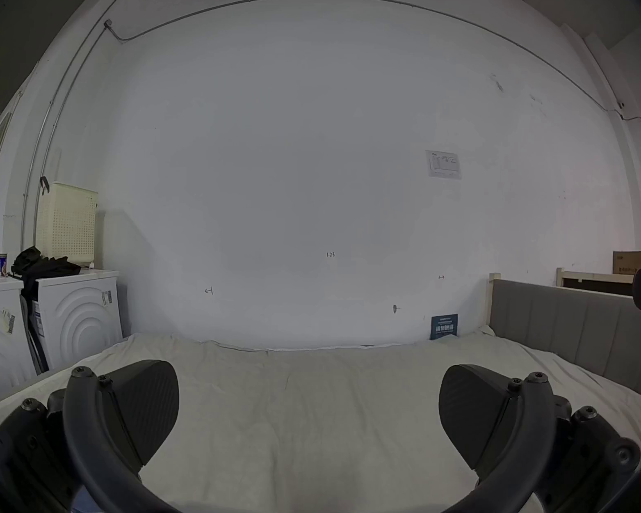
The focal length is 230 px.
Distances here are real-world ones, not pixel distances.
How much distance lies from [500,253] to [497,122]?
945mm

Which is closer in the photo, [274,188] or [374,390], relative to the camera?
[374,390]

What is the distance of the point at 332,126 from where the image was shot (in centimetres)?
115.8

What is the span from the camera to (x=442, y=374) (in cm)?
73.8

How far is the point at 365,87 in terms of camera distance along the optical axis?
3.792 ft

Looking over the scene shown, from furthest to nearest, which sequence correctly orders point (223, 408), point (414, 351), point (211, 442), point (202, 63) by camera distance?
point (202, 63) → point (414, 351) → point (223, 408) → point (211, 442)

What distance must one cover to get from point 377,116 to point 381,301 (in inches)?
40.56

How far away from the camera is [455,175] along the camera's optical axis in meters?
1.176

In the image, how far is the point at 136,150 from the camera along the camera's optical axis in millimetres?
1137

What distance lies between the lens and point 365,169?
1166mm

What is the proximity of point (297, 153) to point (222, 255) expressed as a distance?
67.1 centimetres

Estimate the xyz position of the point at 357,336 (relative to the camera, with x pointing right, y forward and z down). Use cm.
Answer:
(19.4, 116.7, 41.8)

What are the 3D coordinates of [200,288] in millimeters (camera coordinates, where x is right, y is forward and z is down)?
(-650, 1155, 177)

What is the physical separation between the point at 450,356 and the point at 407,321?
0.325m

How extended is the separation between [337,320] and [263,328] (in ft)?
1.260

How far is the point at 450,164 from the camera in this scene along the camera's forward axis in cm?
117.5

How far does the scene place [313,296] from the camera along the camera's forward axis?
3.817ft

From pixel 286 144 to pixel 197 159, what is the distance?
1.714ft

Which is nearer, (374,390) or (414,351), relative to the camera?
(374,390)

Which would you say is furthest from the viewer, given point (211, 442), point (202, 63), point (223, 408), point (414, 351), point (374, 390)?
point (202, 63)

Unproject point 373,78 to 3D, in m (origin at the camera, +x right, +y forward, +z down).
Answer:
(0.344, 1.155, -1.104)

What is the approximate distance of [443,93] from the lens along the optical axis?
116.7 cm
